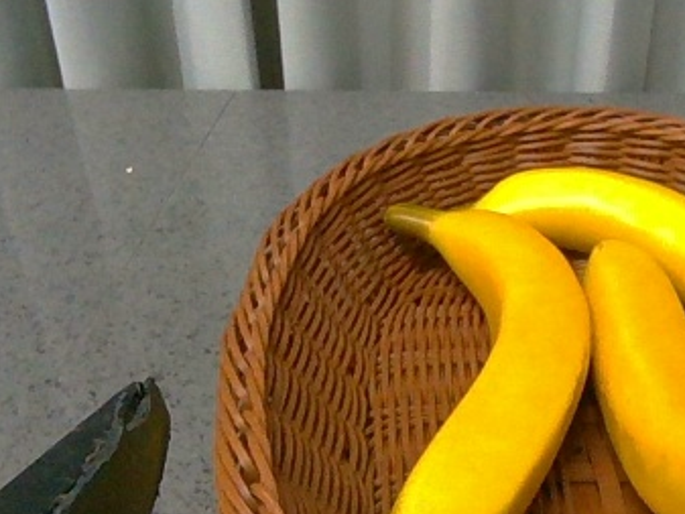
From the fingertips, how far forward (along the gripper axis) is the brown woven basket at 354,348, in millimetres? 179 mm.
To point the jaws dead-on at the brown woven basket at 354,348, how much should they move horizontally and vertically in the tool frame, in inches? Left: 1.1 in; down: 5.5 in.
